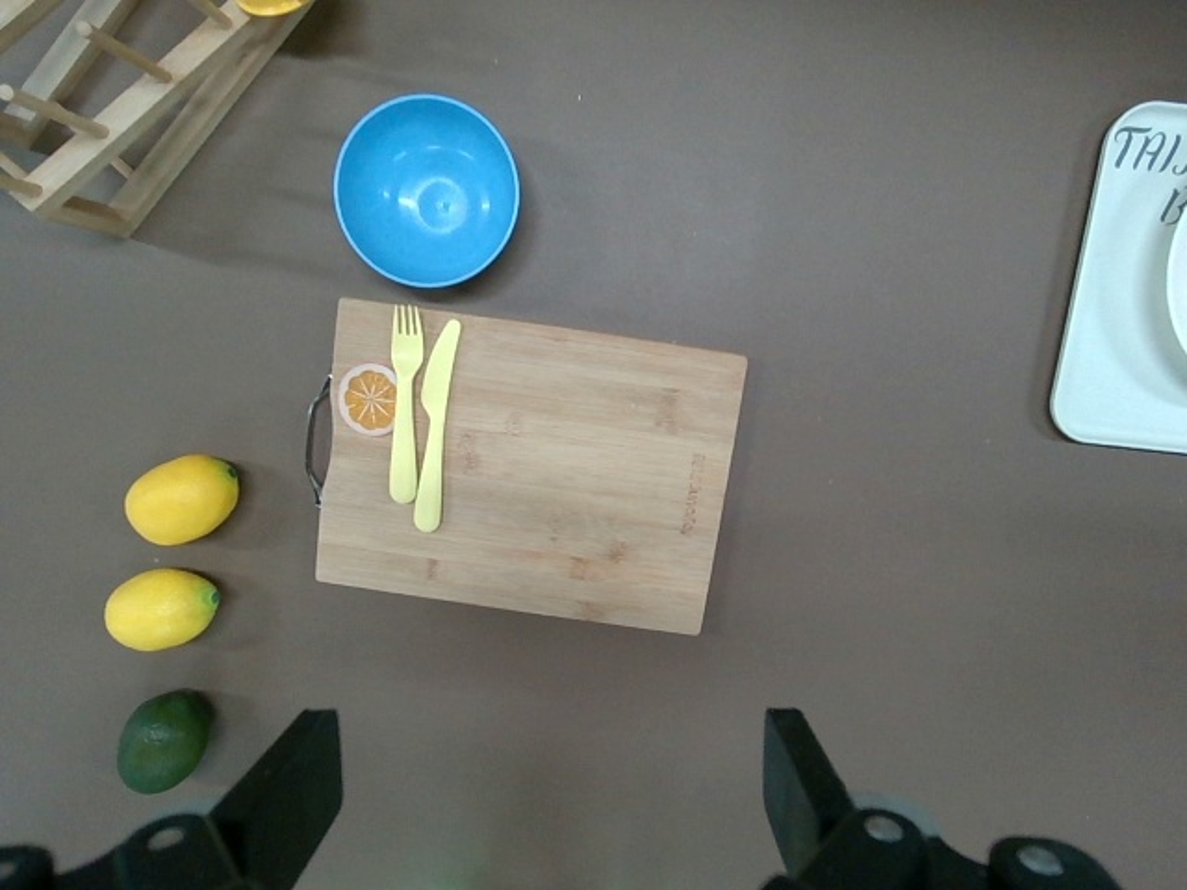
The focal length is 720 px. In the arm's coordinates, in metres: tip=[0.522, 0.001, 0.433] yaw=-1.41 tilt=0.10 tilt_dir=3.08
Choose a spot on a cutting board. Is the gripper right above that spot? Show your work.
Cutting board: pixel (590, 440)
Going straight down, the gripper lands at: (597, 433)
Error right in the picture ≈ -0.006 m
Error up in the picture ≈ -0.005 m
Picture right, in the arm's axes = (cos(yaw), sin(yaw)) = (cos(-1.41), sin(-1.41)) = (0.160, -0.987)
Picture up, in the arm's axes = (-sin(yaw), cos(yaw)) = (0.987, 0.160)
Move = error right × picture right + error up × picture up = -0.006 × (0.160, -0.987) + (-0.005) × (0.987, 0.160) = (-0.006, 0.005) m
New position = tip + move = (0.522, 0.001) + (-0.006, 0.005) = (0.516, 0.006) m
Distance to move = √((-0.006)² + 0.005²) = 0.008 m
Lined up (within 0.02 m)? 0.008 < 0.02, so yes
